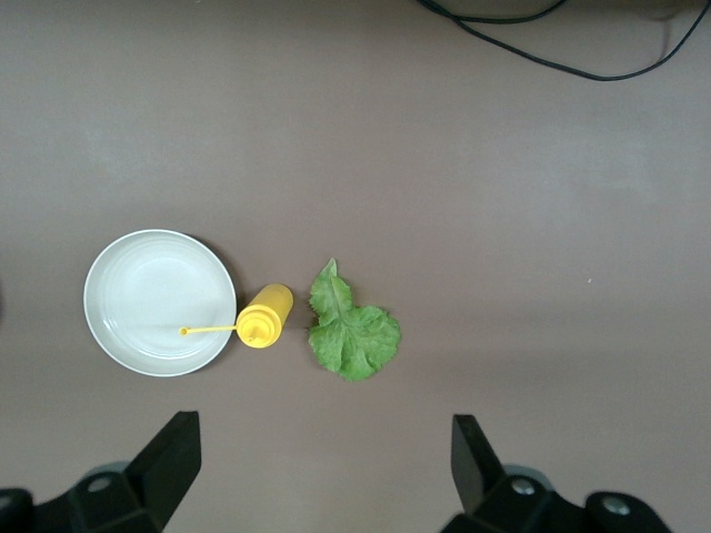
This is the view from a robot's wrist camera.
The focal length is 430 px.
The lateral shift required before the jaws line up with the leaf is 9 millimeters right.
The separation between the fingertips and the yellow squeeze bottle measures 294 millimeters.
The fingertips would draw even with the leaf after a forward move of 419 millimeters.
